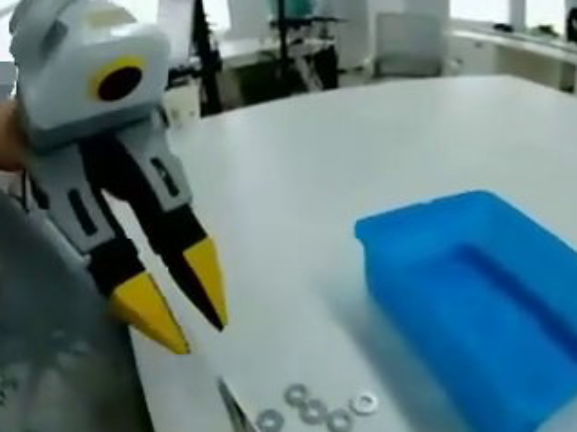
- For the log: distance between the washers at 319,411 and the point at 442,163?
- 0.360 metres
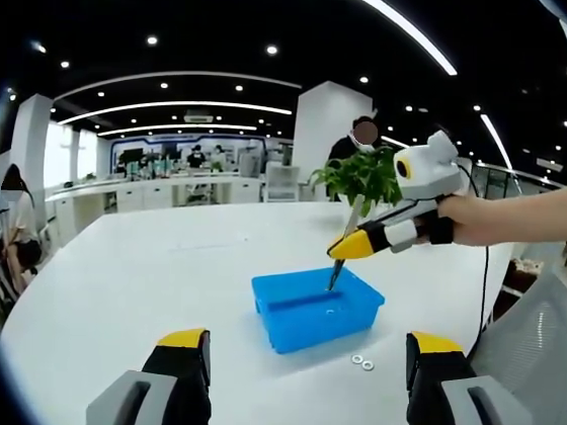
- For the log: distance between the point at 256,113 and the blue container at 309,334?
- 5.160 metres
